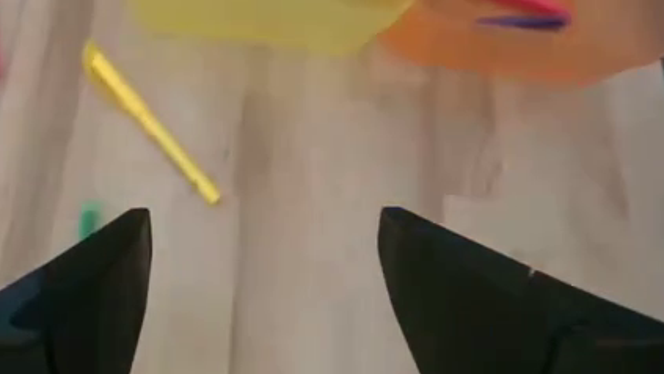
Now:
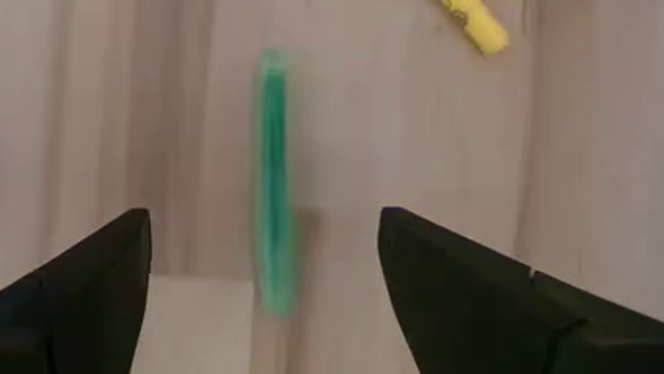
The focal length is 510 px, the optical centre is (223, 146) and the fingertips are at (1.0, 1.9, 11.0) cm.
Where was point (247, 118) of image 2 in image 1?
[72, 236]
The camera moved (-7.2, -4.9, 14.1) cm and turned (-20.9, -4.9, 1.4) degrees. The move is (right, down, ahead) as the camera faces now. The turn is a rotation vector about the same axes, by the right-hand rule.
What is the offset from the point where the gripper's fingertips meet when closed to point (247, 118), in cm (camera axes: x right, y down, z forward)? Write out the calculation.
Match in image 1: (72, 236)
Lens distortion: small
Without the rotation = (72, 236) rotated by (20.9, 4.9, -1.4) degrees = (119, 51)
Shift in x = 119 - 247 = -128 px
Pixels from centre = 119 - 223 = -104 px
Depth = (focal length * move right - pixels from centre * move ahead) / shift = (510 * (-7.2) - (-104) * 14.1) / (-128) = (-3672 - (-1466.4)) / (-128) = -2205.6 / (-128) = 17.2 cm
Right of the camera = (x - centre x) * depth / focal length = (247 - 223) * 17.2 / 510 = 0.8 cm
Down from the camera = (y - centre y) * depth / focal length = (118 - 146) * 17.2 / 510 = -0.9 cm
From the fingertips = (right, down, depth) - fingertips = (0.8, -0.9, 17.2) - (1.0, 1.9, 11.0) = (-0.2, -2.8, 6.2) cm
Between the fingers? no
